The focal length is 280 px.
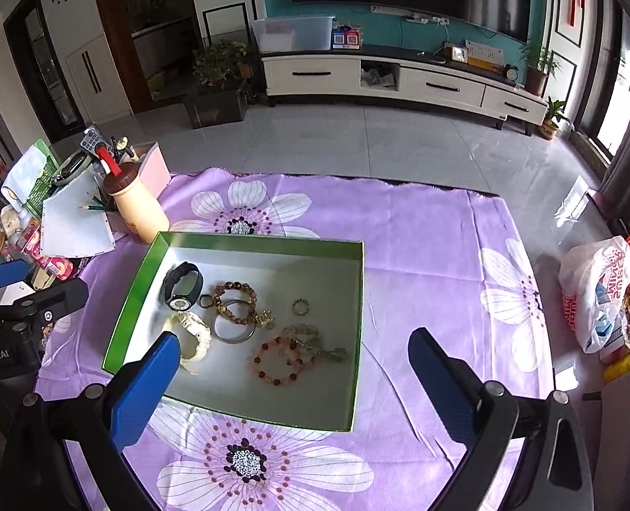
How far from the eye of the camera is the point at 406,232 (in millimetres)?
415

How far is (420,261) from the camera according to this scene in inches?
15.08

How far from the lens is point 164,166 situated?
1.621ft

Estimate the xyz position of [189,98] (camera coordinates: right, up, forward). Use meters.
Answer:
(-0.788, 1.012, 1.412)

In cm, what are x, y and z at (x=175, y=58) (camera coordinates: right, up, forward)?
(-163.2, 240.0, 235.6)

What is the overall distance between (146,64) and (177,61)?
583 millimetres

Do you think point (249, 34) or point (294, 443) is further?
point (249, 34)

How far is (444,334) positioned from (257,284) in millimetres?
258

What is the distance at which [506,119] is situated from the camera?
1.527m

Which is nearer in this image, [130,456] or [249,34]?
[130,456]

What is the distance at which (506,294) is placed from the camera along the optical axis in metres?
0.340

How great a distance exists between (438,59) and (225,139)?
1.458m

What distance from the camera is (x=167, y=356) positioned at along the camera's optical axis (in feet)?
0.309

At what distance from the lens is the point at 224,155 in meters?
1.357

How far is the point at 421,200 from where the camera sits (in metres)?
0.456

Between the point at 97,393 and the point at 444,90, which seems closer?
the point at 97,393

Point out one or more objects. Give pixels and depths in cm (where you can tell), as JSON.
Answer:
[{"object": "metal bangle", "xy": [234, 329]}, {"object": "small ring", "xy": [300, 306]}, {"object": "red bead bracelet", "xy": [278, 362]}, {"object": "cream watch", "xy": [197, 331], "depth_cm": 29.2}, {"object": "yellow bottle", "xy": [137, 202], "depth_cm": 35.8}, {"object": "brown bead bracelet", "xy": [236, 302]}]

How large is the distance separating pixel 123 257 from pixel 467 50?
2.205m
